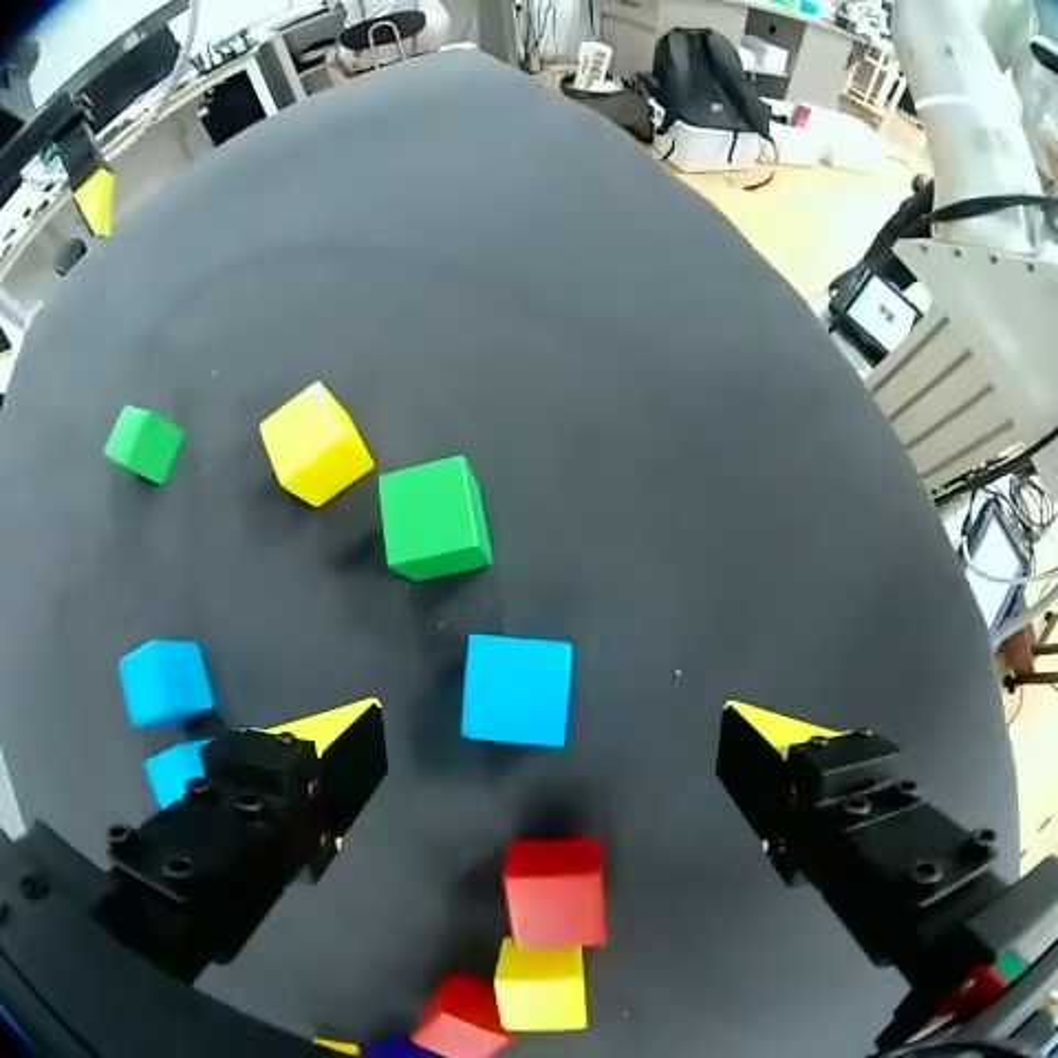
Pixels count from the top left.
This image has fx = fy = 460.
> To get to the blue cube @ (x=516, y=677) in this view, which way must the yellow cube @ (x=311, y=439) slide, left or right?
right
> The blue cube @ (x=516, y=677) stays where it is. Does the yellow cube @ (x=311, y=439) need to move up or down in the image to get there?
down
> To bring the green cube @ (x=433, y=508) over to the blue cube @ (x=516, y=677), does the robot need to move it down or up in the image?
down
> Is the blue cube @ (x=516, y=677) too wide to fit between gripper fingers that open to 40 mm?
no
